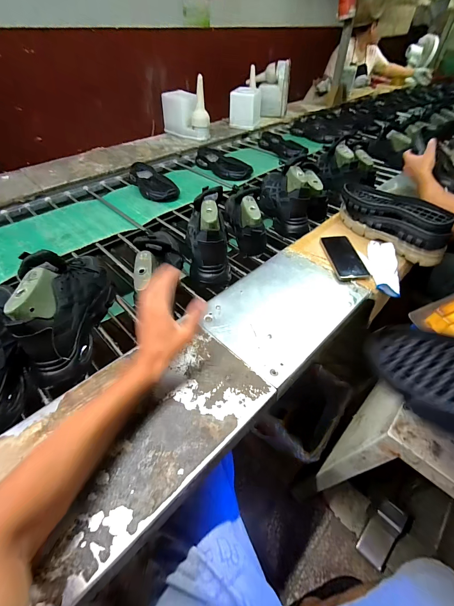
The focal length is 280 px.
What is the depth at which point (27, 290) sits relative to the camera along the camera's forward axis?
43.4 centimetres

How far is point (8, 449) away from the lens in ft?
1.271

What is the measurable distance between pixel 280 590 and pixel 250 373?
76.7cm

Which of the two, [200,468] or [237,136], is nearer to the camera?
[200,468]

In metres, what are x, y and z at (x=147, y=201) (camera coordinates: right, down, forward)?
(-0.278, -0.359, 0.984)

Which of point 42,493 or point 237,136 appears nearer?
point 42,493

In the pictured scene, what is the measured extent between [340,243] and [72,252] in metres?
0.724

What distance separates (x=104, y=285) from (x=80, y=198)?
0.650 meters

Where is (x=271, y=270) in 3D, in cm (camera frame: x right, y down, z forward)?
(10.9, -7.8, 66.5)

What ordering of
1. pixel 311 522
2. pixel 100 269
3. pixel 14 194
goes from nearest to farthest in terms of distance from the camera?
pixel 100 269 < pixel 311 522 < pixel 14 194

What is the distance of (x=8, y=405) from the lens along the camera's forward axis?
0.442 m

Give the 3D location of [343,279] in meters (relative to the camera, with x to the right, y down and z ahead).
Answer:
(0.271, -0.055, 0.641)

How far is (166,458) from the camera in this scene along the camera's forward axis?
38.1 centimetres

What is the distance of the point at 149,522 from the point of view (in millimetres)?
335

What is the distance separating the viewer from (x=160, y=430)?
408 millimetres

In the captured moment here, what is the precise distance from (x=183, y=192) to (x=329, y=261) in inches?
25.23

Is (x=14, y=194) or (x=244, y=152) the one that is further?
(x=244, y=152)

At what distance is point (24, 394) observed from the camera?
473mm

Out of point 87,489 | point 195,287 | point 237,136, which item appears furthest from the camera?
point 237,136

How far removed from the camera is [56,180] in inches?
40.11

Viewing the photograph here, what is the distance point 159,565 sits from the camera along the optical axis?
1.341ft

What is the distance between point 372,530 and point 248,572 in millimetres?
635

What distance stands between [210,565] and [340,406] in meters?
0.552
